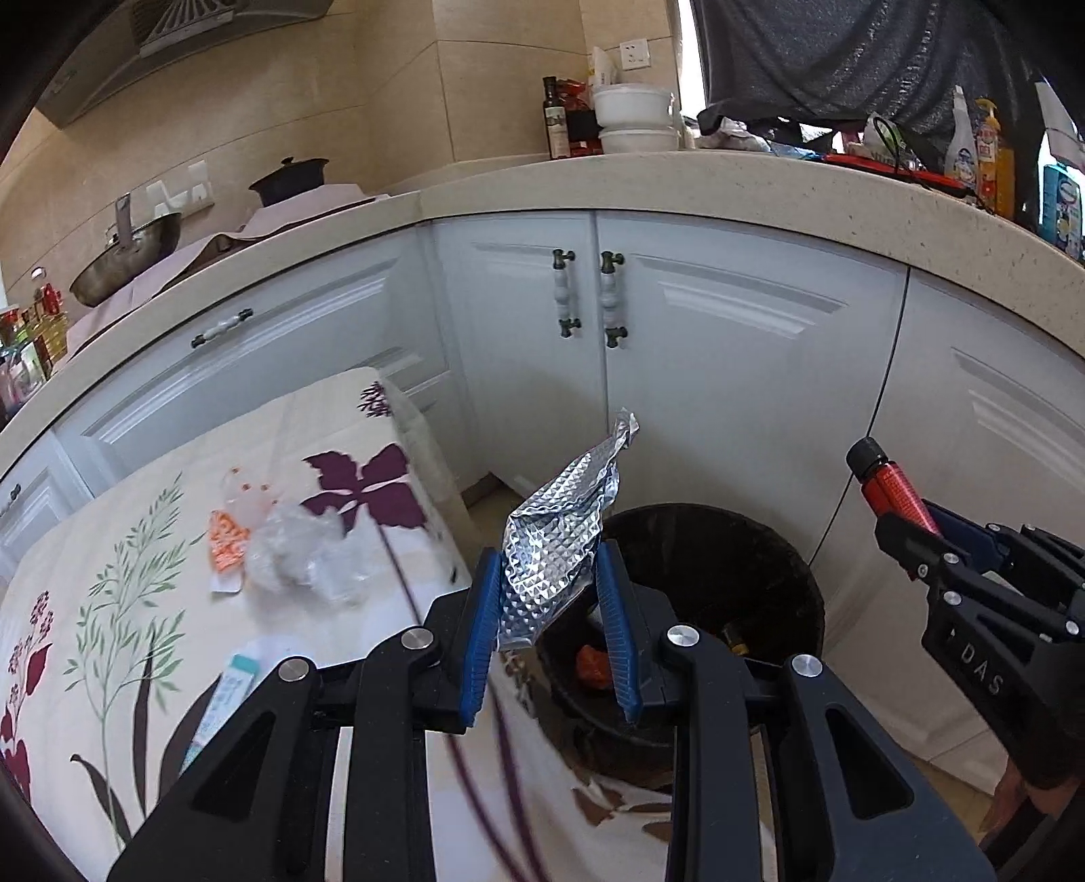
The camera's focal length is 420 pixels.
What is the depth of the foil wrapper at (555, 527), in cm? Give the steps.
Real size ≈ 2.8 cm
Edges: (511, 514), (597, 540)
Size in pixels = √((597 - 511)² + (540 - 514)²) = 90 px
Depth = focal length × real size / size in pixels = 420 × 2.8 / 90 = 13.1 cm
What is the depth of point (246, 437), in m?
0.336
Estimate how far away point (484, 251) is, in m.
0.610
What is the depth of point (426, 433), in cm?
55.5
